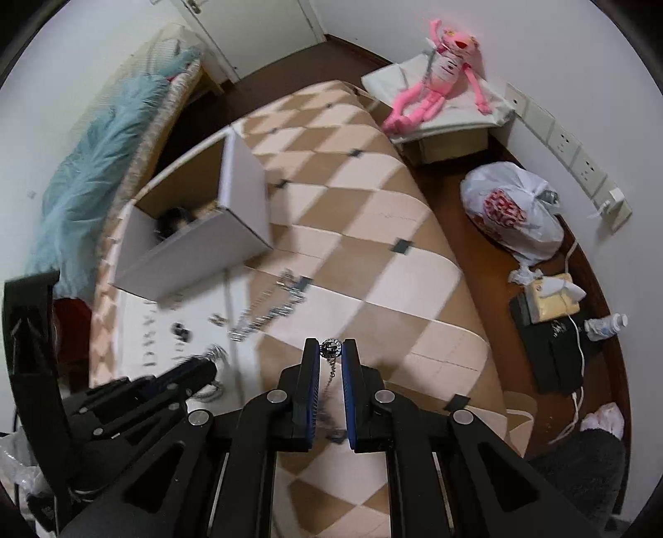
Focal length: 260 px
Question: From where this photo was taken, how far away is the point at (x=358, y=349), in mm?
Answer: 173 mm

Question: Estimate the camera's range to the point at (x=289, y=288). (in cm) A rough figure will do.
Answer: 21 cm

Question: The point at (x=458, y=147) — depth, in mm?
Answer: 587 mm

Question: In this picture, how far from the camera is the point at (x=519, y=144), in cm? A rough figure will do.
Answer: 49 cm

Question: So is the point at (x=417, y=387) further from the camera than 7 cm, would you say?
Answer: Yes

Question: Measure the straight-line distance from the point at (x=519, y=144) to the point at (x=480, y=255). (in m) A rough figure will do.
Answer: 0.36 m

